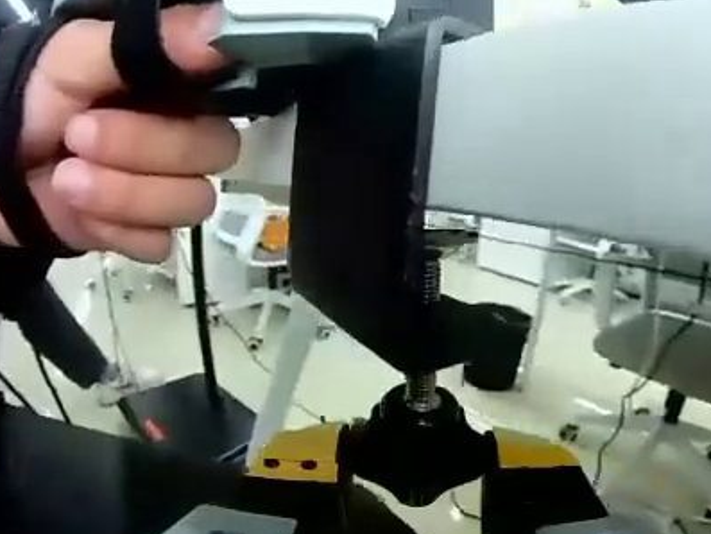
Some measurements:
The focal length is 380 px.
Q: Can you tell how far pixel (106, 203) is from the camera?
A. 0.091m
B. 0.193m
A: A. 0.091m
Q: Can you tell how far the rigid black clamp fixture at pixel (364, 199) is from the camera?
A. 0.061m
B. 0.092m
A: A. 0.061m
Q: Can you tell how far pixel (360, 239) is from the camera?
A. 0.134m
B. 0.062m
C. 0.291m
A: B. 0.062m
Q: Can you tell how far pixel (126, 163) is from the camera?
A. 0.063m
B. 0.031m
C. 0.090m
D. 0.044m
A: C. 0.090m
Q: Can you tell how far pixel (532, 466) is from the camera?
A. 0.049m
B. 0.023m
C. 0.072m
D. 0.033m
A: C. 0.072m
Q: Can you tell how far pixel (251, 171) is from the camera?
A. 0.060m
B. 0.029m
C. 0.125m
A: C. 0.125m
